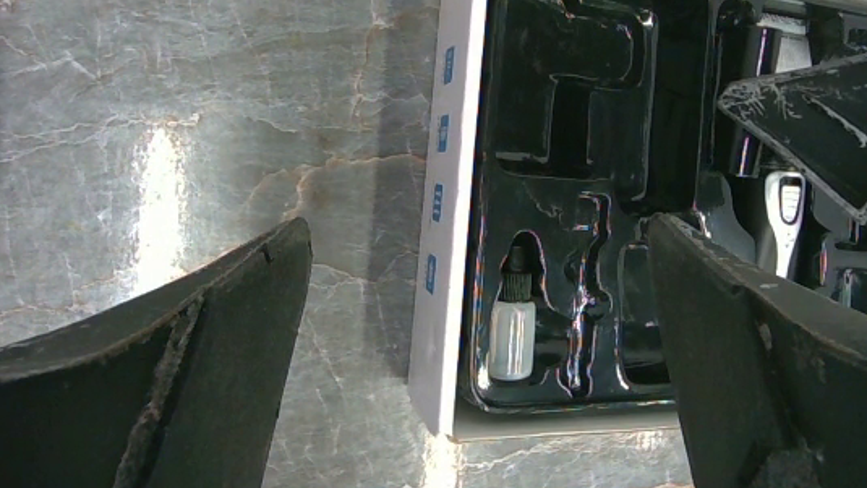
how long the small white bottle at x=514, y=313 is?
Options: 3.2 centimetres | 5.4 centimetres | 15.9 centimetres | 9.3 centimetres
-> 5.4 centimetres
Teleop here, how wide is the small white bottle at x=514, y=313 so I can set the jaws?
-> 1.9 centimetres.
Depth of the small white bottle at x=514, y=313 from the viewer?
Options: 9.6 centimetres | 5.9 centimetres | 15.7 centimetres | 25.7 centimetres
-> 25.7 centimetres
